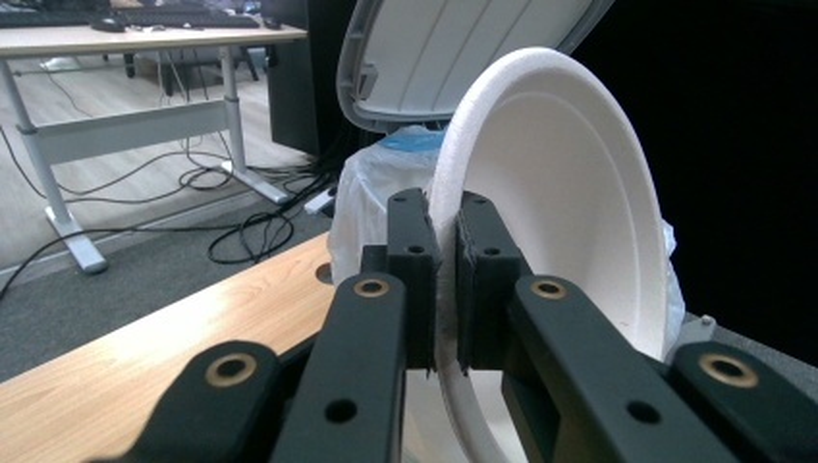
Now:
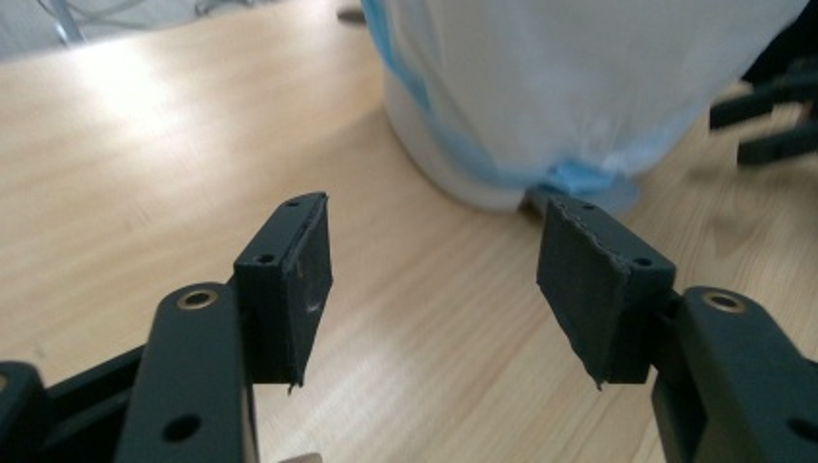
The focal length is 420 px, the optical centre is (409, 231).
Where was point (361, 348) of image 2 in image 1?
out of view
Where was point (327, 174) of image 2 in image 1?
out of view
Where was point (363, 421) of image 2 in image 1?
out of view
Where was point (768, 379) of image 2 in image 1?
on the gripper
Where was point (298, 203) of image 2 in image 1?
on the gripper
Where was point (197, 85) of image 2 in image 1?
hidden
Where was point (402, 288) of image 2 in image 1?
out of view
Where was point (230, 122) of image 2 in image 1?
hidden
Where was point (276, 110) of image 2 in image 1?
hidden
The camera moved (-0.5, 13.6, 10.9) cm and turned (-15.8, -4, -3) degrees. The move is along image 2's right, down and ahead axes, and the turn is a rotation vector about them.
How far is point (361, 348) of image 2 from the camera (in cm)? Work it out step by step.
Same point in image 1: out of view, so can't triangulate
Depth ≈ 21.0 cm
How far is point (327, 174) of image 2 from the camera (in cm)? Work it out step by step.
Same point in image 1: out of view, so can't triangulate
Depth ≈ 29.3 cm
